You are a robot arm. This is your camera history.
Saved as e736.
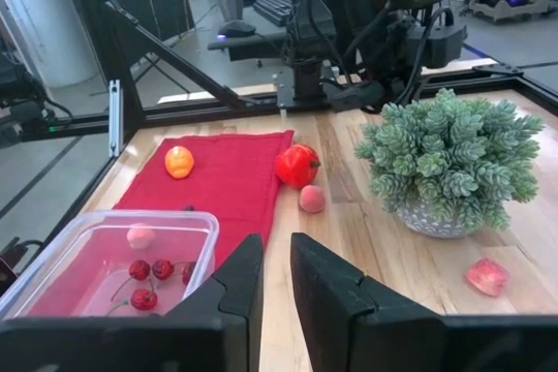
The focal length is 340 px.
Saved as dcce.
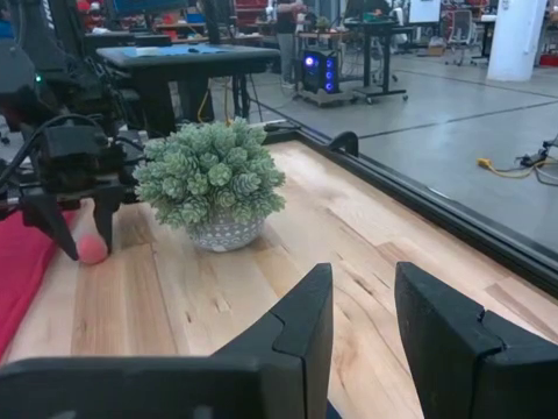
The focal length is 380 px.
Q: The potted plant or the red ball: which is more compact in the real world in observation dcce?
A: The red ball
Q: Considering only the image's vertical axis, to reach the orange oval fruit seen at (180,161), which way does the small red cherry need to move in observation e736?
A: Up
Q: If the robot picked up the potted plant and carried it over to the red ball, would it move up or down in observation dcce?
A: Down
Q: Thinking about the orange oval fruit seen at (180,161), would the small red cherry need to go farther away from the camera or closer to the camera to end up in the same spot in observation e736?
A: Farther
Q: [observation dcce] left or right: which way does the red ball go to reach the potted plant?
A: Right
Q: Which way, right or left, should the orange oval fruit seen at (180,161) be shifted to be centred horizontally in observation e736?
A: Right
